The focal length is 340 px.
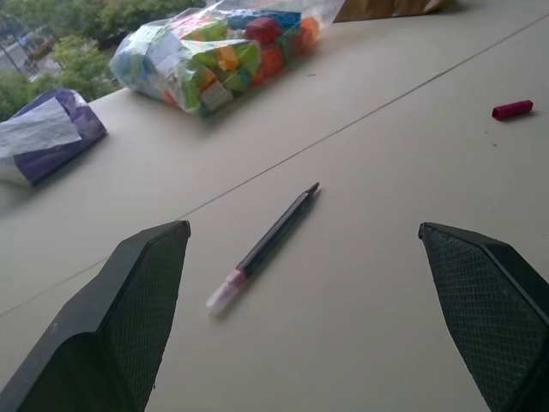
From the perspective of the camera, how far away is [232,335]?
20.9 cm

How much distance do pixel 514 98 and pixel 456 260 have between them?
32.2cm

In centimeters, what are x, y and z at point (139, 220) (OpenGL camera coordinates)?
(-12.6, -1.2, -31.7)

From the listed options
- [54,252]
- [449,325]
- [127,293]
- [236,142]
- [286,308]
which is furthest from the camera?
[236,142]

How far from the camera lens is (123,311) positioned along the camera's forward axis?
0.202 feet

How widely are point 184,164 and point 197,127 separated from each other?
0.076 metres

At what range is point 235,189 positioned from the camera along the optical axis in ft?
1.036

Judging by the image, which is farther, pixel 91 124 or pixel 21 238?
pixel 91 124

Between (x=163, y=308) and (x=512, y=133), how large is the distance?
0.321m

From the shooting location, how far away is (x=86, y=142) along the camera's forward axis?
1.513 feet

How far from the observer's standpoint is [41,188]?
41.4 centimetres

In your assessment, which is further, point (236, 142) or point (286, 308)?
point (236, 142)

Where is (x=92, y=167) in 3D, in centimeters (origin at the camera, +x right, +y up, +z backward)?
(-22.6, 5.0, -41.9)

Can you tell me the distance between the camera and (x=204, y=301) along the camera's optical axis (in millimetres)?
232

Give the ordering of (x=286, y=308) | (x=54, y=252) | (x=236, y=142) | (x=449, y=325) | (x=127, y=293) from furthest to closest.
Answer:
(x=236, y=142) > (x=54, y=252) > (x=286, y=308) > (x=449, y=325) > (x=127, y=293)

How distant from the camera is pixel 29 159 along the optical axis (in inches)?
16.19

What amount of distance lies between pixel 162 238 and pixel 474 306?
0.075 metres

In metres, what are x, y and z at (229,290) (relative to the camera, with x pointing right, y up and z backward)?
(-0.030, -0.057, -0.231)

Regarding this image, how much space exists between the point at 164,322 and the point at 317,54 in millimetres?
512

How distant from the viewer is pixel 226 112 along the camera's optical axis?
43.9cm

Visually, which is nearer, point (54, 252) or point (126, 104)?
point (54, 252)

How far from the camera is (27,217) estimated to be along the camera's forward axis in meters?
0.370

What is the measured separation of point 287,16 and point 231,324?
0.449 metres
